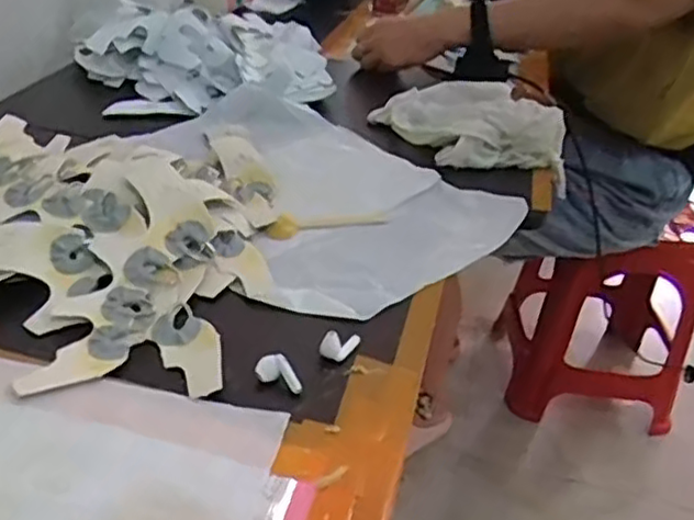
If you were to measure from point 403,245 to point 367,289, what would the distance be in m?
0.080

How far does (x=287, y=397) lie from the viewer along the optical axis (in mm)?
445

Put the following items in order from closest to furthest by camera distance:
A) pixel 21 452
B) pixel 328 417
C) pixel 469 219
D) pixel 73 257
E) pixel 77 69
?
pixel 21 452
pixel 328 417
pixel 73 257
pixel 469 219
pixel 77 69

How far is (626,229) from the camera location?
1.260 meters

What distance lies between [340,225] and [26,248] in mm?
252

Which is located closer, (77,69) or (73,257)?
(73,257)

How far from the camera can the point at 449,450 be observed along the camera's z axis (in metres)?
1.432

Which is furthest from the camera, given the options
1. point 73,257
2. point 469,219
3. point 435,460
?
point 435,460

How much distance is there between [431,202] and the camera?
68.2cm

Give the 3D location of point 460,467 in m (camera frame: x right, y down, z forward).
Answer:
(0.219, 0.401, 1.402)

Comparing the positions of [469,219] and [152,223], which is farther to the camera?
[469,219]

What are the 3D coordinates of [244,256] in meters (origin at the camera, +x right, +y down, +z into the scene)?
(-0.080, -0.003, 0.562)

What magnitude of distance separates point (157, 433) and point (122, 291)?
130 millimetres

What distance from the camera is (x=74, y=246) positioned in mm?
522

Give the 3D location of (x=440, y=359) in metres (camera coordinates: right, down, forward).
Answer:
(0.203, 0.215, 1.571)

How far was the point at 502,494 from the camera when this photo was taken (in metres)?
1.372

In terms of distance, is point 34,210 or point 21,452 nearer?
point 21,452

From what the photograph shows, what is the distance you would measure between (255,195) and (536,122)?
0.311 meters

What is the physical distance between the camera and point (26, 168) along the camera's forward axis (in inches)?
23.38

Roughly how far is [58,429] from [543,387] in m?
1.307

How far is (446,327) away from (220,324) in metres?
1.107

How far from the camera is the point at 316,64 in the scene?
0.970 m

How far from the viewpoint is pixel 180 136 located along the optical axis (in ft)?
2.463
